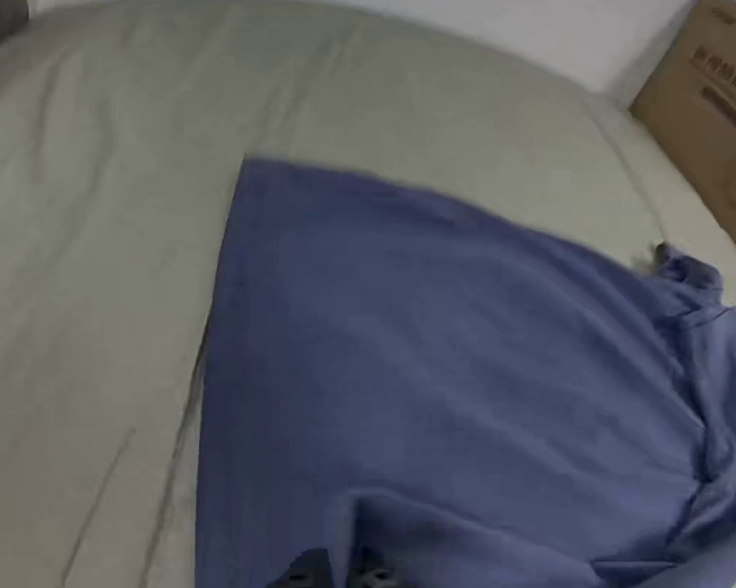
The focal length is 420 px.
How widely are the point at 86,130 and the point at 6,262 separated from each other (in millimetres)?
165

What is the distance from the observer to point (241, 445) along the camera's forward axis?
0.178 metres

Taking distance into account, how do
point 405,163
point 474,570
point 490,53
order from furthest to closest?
point 490,53 → point 405,163 → point 474,570

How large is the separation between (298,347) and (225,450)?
0.068 metres

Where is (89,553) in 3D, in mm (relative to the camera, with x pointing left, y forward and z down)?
(121, 128, 107)

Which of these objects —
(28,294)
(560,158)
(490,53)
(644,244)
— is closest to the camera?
(28,294)

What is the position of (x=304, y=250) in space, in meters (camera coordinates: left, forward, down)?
(0.040, 0.265, -0.028)

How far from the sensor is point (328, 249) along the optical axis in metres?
0.269

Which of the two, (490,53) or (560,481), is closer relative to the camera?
(560,481)

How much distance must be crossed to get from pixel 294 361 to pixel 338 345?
2.6cm

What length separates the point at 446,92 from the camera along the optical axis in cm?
53.1

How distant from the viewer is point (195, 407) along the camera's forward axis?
185mm

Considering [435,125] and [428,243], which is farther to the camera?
[435,125]

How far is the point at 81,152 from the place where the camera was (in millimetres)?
289

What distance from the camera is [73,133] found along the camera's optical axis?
0.998 ft

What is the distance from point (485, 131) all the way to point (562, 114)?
11.69 inches

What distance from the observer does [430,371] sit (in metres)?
0.230

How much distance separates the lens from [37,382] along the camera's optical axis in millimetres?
168

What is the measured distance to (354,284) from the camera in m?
0.256

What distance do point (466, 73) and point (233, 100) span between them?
414 millimetres

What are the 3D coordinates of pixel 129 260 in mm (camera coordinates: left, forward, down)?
(144, 230, -26)

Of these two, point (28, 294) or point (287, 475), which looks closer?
point (287, 475)

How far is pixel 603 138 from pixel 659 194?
0.466 feet
